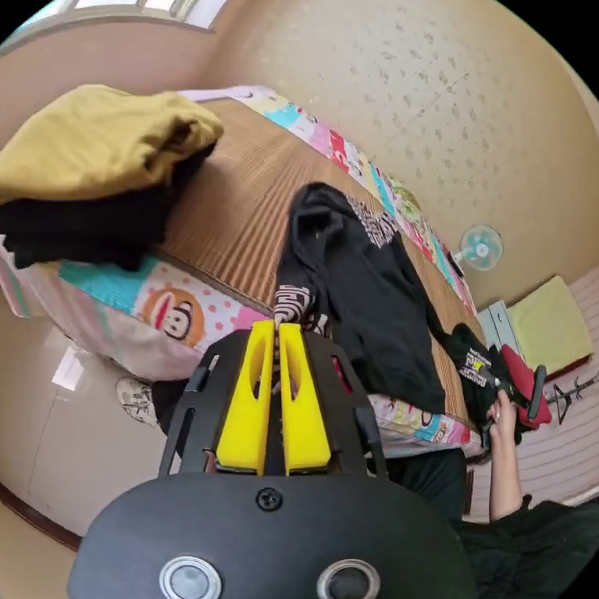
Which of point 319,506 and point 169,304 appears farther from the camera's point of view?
point 169,304

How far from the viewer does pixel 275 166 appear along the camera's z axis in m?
0.592

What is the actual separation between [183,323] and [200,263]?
0.093m

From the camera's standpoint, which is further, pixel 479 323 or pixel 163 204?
pixel 479 323

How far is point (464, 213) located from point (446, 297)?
1.299m

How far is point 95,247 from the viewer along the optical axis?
0.622ft

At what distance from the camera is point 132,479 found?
49.3cm

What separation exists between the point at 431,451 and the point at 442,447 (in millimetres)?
67

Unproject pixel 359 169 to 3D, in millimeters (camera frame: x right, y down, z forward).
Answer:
(385, -826, 1254)

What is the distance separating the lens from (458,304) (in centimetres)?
125.2

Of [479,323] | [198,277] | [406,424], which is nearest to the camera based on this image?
[198,277]

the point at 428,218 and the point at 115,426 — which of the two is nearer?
the point at 115,426

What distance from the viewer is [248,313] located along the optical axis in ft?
1.019

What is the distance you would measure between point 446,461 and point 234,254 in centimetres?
94.5

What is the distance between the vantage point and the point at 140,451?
1.895ft

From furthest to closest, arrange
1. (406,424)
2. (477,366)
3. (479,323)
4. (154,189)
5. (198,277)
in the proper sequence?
(479,323)
(477,366)
(406,424)
(198,277)
(154,189)

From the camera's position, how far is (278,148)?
68.3cm

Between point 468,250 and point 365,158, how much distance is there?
1.250 meters

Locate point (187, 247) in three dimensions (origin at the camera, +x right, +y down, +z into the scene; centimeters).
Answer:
(-16.3, -8.1, 29.8)

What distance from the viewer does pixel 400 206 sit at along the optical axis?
1454mm

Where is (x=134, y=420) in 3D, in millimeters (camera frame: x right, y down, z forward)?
(-646, 458, 624)

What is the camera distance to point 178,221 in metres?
0.309

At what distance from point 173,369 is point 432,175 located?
2.236 meters
